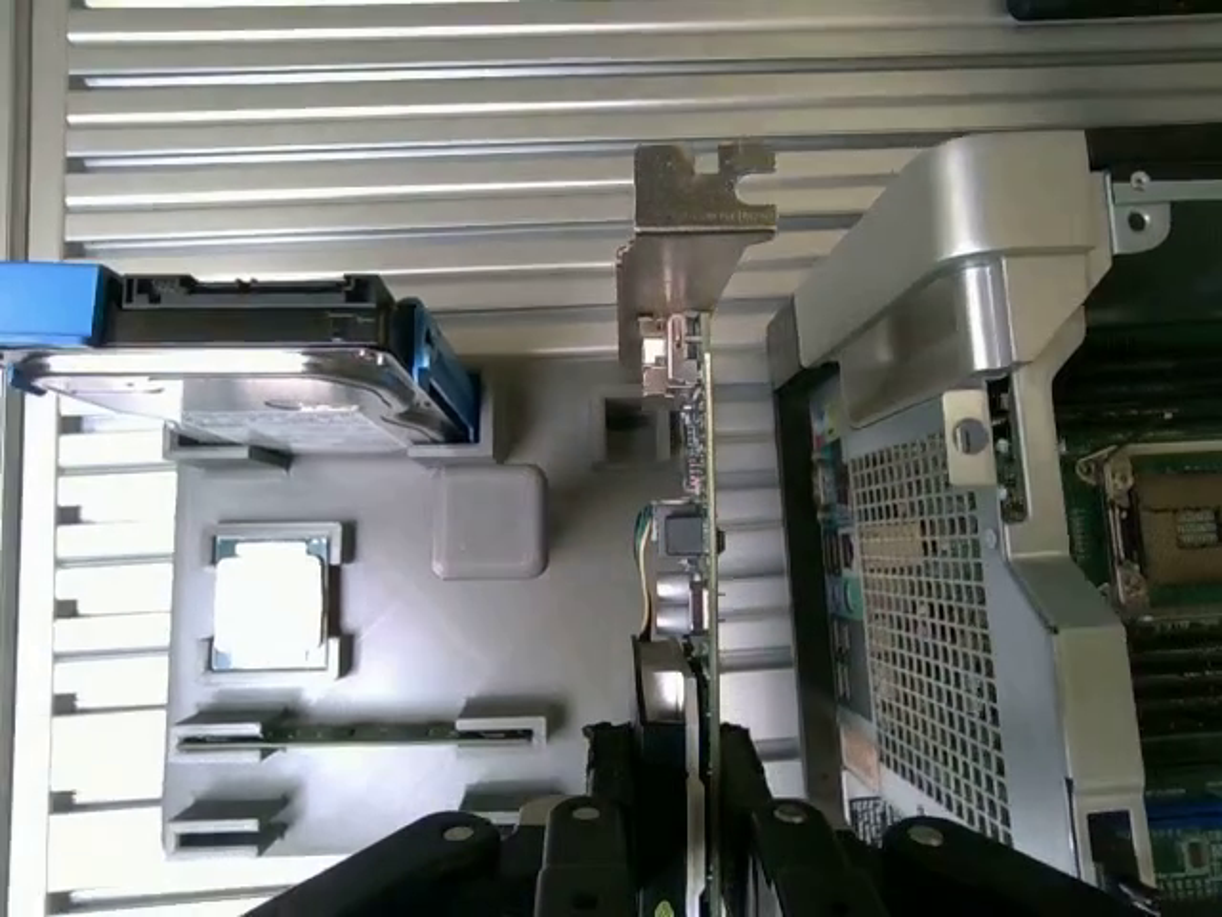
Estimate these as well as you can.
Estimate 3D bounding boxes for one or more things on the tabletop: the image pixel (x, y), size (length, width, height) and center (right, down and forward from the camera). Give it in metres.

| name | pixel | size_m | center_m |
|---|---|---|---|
| silver computer case | [948, 318] | [0.182, 0.045, 0.172] | [0.102, 0.023, 0.253] |

